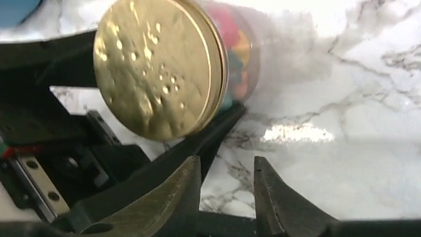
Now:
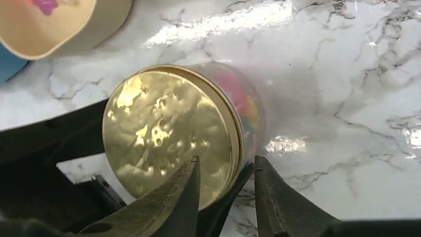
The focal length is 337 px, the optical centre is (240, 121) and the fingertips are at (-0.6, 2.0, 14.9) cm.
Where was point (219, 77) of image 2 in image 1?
[211, 9]
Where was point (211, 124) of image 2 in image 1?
[196, 54]
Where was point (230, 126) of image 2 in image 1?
[214, 55]
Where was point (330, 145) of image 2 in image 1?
[323, 83]
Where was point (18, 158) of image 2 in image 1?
[9, 66]
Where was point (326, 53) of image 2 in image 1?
out of view
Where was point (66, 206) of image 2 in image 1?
[55, 120]
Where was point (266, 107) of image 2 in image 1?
[260, 44]
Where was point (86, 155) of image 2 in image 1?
[80, 86]
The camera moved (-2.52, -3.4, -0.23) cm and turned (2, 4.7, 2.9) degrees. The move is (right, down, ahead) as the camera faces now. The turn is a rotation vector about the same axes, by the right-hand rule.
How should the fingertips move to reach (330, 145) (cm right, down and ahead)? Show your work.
Match in image 1: (323, 83)
Lens distortion: small
With the camera's turn undone = (323, 83) rotated by (-2, -4.7, -2.9) degrees = (292, 92)
Parallax in y = 92 - 145 = -53 px
Pixels from centre = 92 - 121 = -29 px
Depth = (focal length · move down - pixels from centre · move ahead) / parallax = (337 · (-3.4) - (-29) · (-0.23)) / (-53) = (-1145.8 - 6.67) / (-53) = -1152.47 / (-53) = 21.7 cm
Right of the camera = (x - centre x) · depth / focal length = (330 - 240) · 21.7 / 337 = 5.8 cm
Down from the camera = (y - centre y) · depth / focal length = (145 - 121) · 21.7 / 337 = 1.5 cm
From the fingertips = (right, down, depth) - fingertips = (5.8, 1.5, 21.7) - (-0.6, 2.0, 14.9) = (6.4, -0.5, 6.8) cm
Between the fingers? no
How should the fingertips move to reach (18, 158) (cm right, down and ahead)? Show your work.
Match in image 1: (9, 66)
Lens distortion: small
With the camera's turn undone = (9, 66) rotated by (-2, -4.7, -2.9) degrees = (-35, 88)
Parallax in y = 88 - 158 = -70 px
Pixels from centre = 88 - 121 = -33 px
Depth = (focal length · move down - pixels from centre · move ahead) / parallax = (337 · (-3.4) - (-33) · (-0.23)) / (-70) = (-1145.8 - 7.59) / (-70) = -1153.39 / (-70) = 16.5 cm
Right of the camera ≈ -11.0 cm
Down from the camera ≈ 1.9 cm
From the fingertips = (right, down, depth) - fingertips = (-11.0, 1.9, 16.5) - (-0.6, 2.0, 14.9) = (-10.4, -0.1, 1.6) cm
Between the fingers? no
